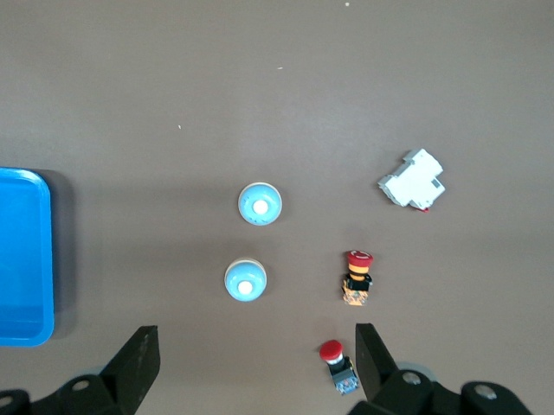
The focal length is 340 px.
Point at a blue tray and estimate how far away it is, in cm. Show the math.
Pixel: (26, 222)
Edges: (26, 170), (26, 346)
Size in the image = 346 - 170 = 176 px
True size ~ 25.9 cm
Distance = focal length * true size / size in the image = 340 * 25.9 / 176 = 50.0 cm
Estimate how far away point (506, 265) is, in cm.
52.8
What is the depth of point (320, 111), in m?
0.486
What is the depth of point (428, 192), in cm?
47.4
